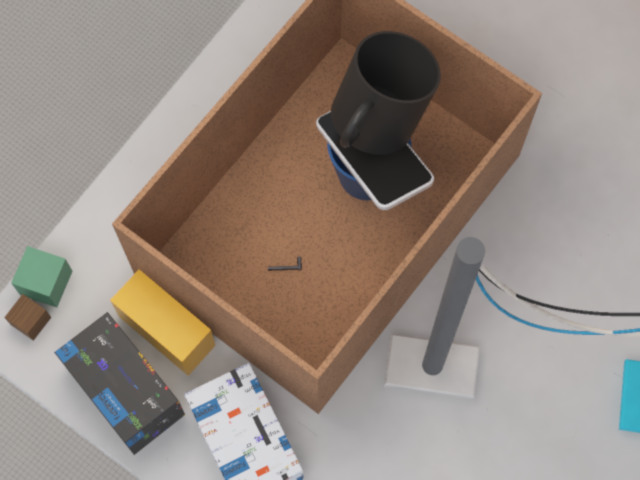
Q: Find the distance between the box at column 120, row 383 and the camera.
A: 1.39 m
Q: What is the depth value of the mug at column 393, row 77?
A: 1.43 m
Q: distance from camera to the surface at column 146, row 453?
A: 1.44 m
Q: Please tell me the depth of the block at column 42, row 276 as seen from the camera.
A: 1.46 m
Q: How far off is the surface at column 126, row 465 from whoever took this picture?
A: 1.44 m
